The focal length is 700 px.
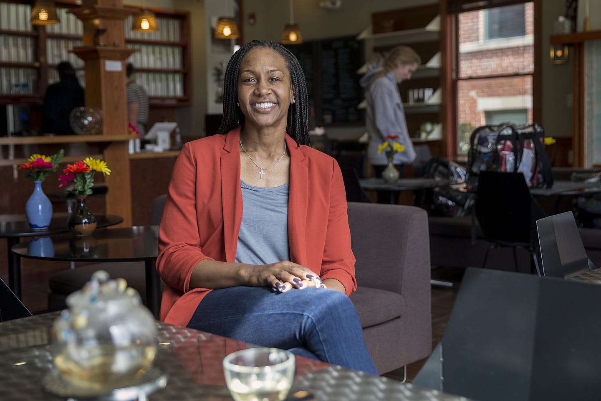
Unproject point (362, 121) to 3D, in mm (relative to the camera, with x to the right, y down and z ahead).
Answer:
(795, -1008, 8891)

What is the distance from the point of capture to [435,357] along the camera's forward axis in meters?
1.08

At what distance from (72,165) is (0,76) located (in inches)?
234

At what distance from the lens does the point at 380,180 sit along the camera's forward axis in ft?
16.4

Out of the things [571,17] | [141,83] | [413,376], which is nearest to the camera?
[413,376]

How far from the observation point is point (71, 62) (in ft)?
28.8

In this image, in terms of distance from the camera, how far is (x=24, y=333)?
118 centimetres

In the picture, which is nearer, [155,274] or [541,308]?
[541,308]

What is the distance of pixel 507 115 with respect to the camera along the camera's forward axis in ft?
25.3

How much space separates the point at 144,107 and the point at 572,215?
6.73 m

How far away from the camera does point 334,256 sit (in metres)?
1.95

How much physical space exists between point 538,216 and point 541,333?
2.81 metres

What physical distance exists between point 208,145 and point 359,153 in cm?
674

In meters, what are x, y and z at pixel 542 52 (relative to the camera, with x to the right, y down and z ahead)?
(2.51, -1.53, 7.22)

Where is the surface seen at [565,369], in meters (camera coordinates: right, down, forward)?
(0.38, 0.24, 0.99)

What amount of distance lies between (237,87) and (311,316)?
0.83 m

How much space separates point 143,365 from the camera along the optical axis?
0.81 m

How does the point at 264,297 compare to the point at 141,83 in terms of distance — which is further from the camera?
the point at 141,83

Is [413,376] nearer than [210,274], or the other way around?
[210,274]

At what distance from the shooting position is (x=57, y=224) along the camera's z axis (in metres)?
3.10

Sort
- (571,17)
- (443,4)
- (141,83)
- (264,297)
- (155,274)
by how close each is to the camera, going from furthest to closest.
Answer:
(141,83) → (443,4) → (571,17) → (155,274) → (264,297)

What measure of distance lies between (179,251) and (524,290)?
3.30 ft

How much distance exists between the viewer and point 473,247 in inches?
180
